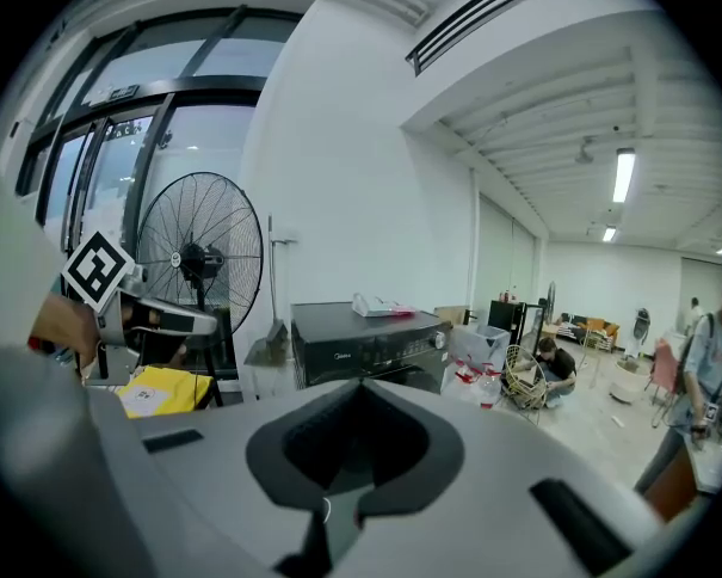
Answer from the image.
Q1. Which lies at a shorter distance from the camera: pixel (394, 215) or pixel (440, 204)?
A1. Pretty sure it's pixel (394, 215).

Q2. Looking at this photo, what's the depth of pixel (319, 259)?
A2. Around 1.22 metres.

Q3. I want to know how far pixel (440, 204) is from pixel (516, 260).
A3. ~2.98 metres

Q4. Give me the depth of pixel (516, 260).
A4. Looks like 3.22 metres.

Q5. Find the distance between pixel (381, 171) and the camera.
A5. Close to 1.34 metres.

Q6. Give me the range from the camera to pixel (491, 407).
A6. That's 1.16 metres.

